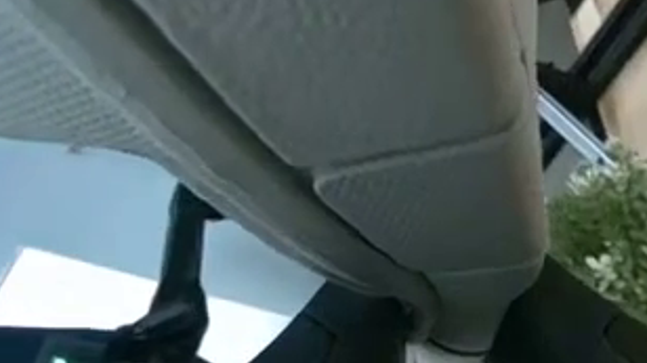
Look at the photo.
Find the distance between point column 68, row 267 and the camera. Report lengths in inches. ~152in
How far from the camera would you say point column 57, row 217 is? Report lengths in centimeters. ~395cm
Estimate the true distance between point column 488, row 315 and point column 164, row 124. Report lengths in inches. ~2in
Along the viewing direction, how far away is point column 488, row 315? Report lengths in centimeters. ~9cm
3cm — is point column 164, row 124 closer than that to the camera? No
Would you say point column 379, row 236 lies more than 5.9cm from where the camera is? Yes
